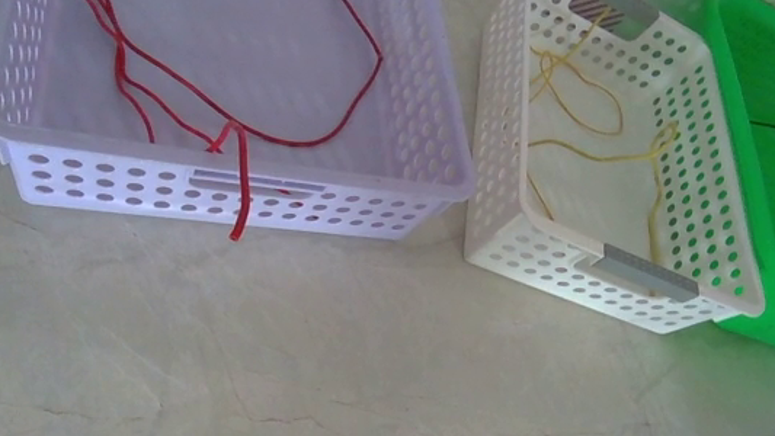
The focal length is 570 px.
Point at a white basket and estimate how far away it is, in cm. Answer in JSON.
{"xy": [583, 255], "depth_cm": 36.7}
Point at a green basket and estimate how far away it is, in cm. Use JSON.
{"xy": [774, 66], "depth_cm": 61.8}
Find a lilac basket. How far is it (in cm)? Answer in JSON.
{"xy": [234, 6], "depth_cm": 42.9}
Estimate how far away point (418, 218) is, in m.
0.368
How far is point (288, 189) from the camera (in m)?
0.309
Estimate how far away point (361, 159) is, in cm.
41.8
